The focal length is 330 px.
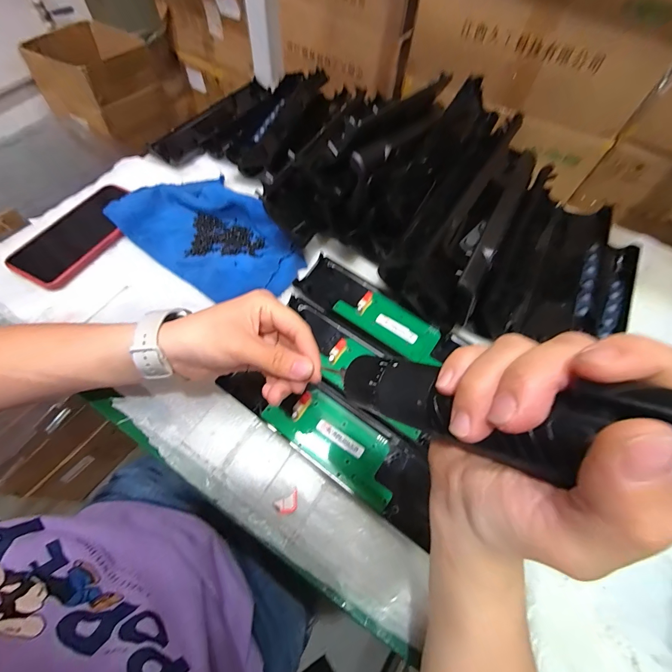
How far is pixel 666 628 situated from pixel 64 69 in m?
1.88

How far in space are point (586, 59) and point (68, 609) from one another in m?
1.16

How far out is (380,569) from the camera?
0.28m

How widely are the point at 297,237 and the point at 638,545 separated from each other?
383 mm

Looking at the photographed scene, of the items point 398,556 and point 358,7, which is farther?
point 358,7

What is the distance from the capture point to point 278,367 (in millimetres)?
242

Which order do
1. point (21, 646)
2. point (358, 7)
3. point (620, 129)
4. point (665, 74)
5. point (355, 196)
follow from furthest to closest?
1. point (358, 7)
2. point (620, 129)
3. point (665, 74)
4. point (355, 196)
5. point (21, 646)

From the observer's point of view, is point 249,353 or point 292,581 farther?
point 292,581

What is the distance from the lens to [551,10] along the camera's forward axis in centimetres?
68.6

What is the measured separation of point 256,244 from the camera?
424 millimetres

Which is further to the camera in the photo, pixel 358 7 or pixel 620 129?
pixel 358 7

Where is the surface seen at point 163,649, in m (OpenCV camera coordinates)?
(-0.114, 0.207, 0.220)

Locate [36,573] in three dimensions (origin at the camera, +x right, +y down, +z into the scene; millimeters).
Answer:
(-204, 162, 227)

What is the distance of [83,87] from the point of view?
1190 mm

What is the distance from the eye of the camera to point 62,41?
3.881 feet

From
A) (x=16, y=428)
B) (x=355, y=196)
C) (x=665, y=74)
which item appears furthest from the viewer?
(x=665, y=74)

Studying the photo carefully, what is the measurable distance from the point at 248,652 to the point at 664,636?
0.36 metres

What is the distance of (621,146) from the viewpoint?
818 mm

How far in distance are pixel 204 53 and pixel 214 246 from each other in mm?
1544

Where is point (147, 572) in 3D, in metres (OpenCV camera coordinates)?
(-0.160, 0.201, 0.284)

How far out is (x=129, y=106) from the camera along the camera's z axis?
1.30 meters

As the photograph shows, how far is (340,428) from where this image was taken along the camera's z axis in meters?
0.32

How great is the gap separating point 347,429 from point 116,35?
5.662 ft
